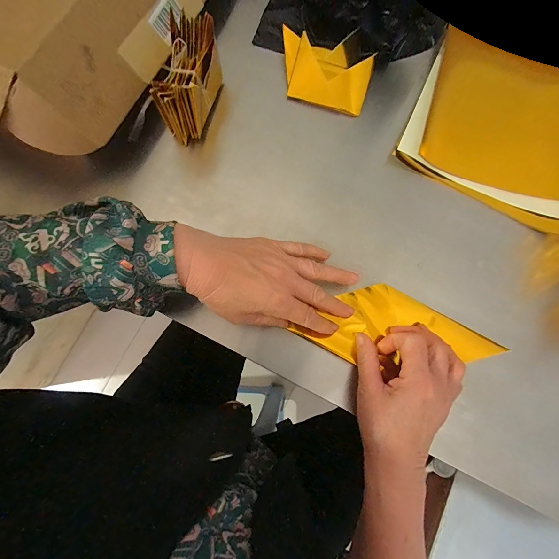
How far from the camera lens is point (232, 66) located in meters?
0.391

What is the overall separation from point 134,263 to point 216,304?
0.071m

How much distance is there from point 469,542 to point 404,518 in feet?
2.379

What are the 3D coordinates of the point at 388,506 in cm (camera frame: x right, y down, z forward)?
(8.9, 18.7, 23.9)

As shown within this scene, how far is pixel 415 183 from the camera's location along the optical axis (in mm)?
364

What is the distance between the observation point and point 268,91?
1.251 ft

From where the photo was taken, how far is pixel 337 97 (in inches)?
14.43

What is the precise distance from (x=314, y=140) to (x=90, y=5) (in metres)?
0.260

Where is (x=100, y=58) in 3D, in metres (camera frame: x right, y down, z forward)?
(-0.188, -0.232, 0.305)

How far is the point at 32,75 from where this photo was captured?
0.264m

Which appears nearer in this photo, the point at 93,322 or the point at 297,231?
the point at 297,231

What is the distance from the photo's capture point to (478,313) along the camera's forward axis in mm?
328

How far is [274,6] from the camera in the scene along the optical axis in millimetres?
403

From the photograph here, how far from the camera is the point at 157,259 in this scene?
22.7cm

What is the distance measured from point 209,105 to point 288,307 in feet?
0.899

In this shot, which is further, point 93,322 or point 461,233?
point 93,322

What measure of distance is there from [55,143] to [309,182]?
11.10 inches

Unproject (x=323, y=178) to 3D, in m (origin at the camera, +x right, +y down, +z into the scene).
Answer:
(0.055, -0.125, 0.361)

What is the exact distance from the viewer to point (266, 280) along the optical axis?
0.854 feet

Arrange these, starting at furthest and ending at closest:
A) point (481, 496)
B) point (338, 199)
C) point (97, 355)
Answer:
1. point (97, 355)
2. point (481, 496)
3. point (338, 199)

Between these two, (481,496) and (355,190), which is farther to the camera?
(481,496)

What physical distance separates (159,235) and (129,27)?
0.265 metres

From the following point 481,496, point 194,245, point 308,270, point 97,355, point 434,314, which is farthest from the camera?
point 97,355
